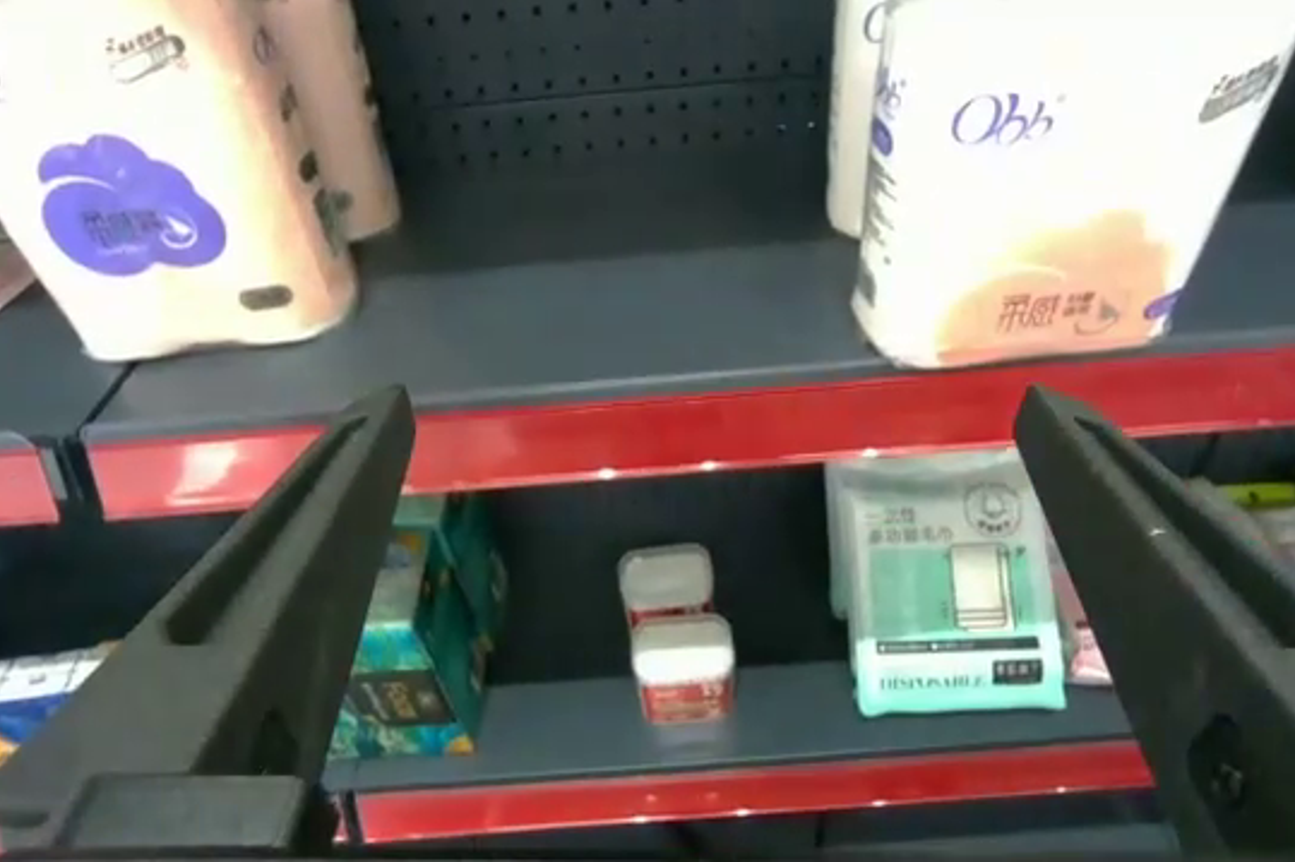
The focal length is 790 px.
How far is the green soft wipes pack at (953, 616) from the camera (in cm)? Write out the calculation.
Actual size ≈ 20.0 cm
Edges: (938, 470), (963, 709)
Size in pixels = √((963 − 938)² + (709 − 470)²) = 240 px
Depth = focal length × actual size / size in pixels = 790 × 20.0 / 240 = 65.8 cm
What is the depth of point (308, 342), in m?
0.44
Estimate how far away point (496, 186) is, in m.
0.57
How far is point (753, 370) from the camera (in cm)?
38.7
